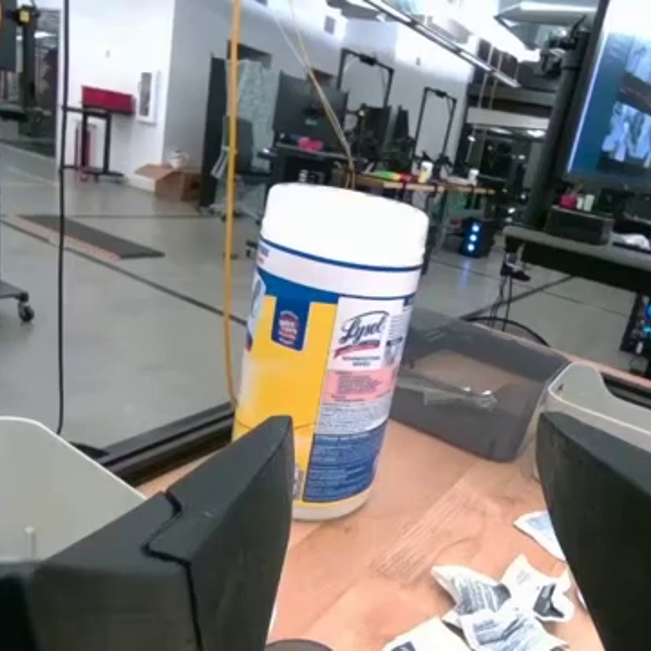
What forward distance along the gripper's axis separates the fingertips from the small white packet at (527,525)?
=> 26.5 centimeters from the fingertips.
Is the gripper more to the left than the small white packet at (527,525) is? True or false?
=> true
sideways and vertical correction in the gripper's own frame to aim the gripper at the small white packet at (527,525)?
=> It's 11.5 centimeters to the right and 23.0 centimeters down in the gripper's frame.
